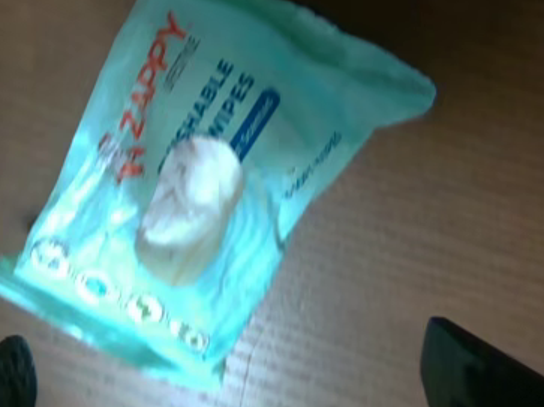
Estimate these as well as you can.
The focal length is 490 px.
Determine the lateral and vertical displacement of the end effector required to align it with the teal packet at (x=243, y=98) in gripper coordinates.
Move 0.7 centimeters to the right and 4.4 centimeters up.

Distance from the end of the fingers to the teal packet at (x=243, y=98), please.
Around 6.2 centimeters to the teal packet at (x=243, y=98).

